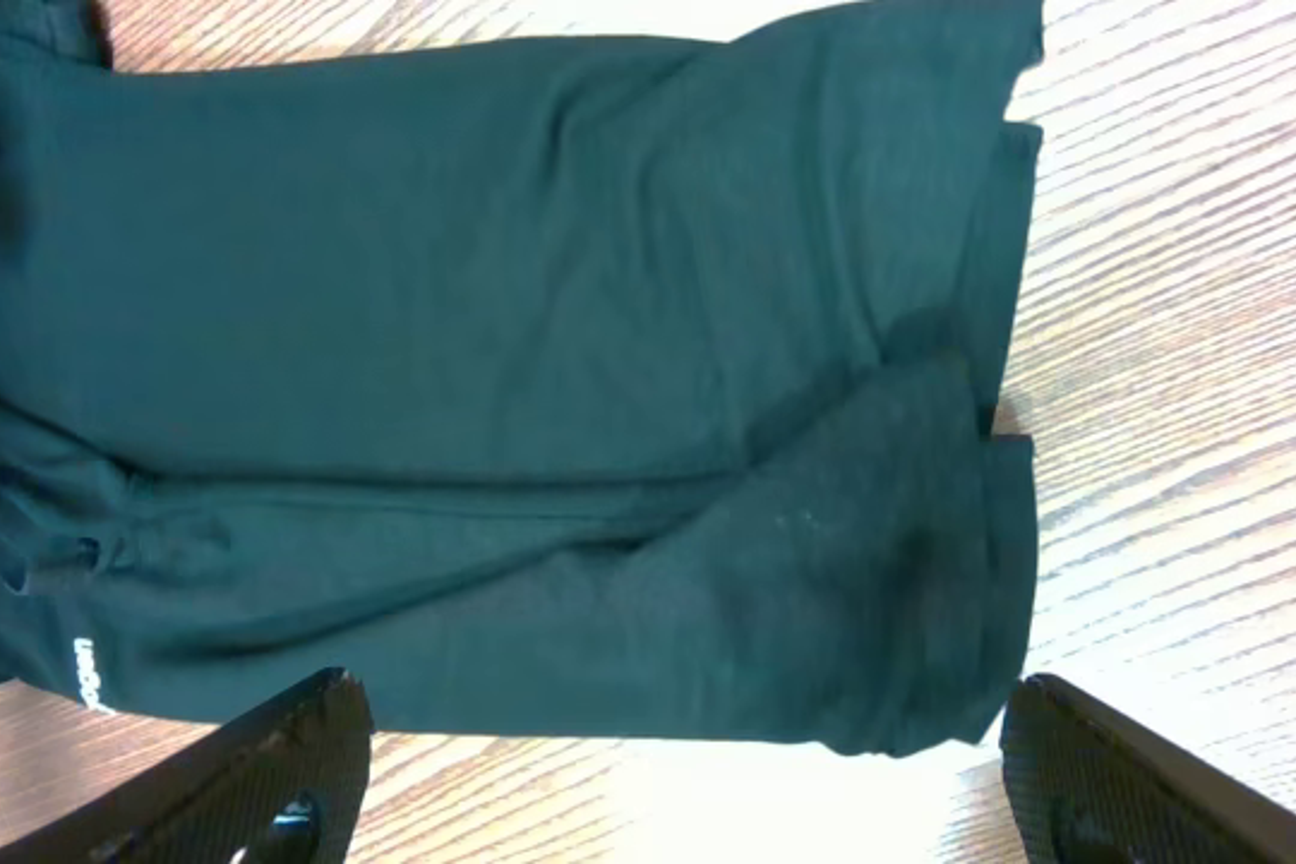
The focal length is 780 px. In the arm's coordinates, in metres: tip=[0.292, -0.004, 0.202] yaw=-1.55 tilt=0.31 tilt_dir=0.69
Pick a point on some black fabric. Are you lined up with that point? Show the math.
Black fabric: pixel (464, 351)
Spot straight below the gripper: (797, 421)
Gap right in the image ≈ -0.139 m
Gap up in the image ≈ 0.023 m
Image right, in the arm's axes = (cos(yaw), sin(yaw)) = (cos(-1.55), sin(-1.55)) = (0.021, -1.000)
Image up, in the arm's axes = (-sin(yaw), cos(yaw)) = (1.000, 0.021)
Move = gap right · image right + gap up · image up = -0.139 · (0.021, -1.000) + 0.023 · (1.000, 0.021) = (0.020, 0.139) m
New position = tip + move = (0.292, -0.004) + (0.020, 0.139) = (0.312, 0.135) m
Distance to move = √(0.020² + 0.139²) = 0.140 m
Lined up (within 0.02 m)? 0.140 ≥ 0.02, so no
